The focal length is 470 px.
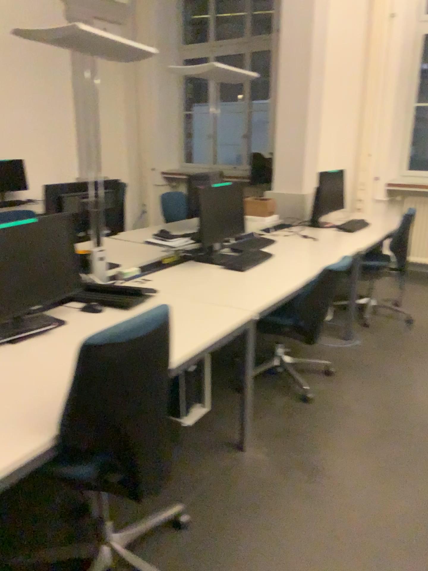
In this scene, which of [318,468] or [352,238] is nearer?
[318,468]

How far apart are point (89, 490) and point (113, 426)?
0.35 m

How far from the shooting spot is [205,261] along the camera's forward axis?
2.96 metres

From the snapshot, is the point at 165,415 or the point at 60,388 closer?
the point at 60,388

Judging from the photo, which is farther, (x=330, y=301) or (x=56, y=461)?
(x=330, y=301)

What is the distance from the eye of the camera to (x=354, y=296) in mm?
4203

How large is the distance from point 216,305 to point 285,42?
11.1ft

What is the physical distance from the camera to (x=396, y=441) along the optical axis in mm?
2395

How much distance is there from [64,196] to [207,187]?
3.01 ft

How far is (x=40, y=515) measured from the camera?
1.91m

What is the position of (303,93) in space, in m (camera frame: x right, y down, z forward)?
(0.87, -1.79, 4.53)

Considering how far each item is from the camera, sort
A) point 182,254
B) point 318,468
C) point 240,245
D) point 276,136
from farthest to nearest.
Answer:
point 276,136, point 240,245, point 182,254, point 318,468

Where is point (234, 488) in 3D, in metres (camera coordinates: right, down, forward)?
(0.09, 0.92, 2.07)

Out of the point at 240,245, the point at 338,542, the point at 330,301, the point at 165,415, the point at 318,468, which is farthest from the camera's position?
the point at 330,301

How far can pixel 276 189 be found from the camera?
4.79 m

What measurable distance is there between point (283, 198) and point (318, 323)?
4.95 ft

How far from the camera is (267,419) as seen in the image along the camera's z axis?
8.49 feet

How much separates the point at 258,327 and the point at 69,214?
5.18 feet

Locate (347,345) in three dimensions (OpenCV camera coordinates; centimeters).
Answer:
(100, 49, 348)

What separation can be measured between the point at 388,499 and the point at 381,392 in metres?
0.92

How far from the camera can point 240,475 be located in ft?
7.07

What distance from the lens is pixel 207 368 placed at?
8.12 feet

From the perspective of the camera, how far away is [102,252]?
3184mm
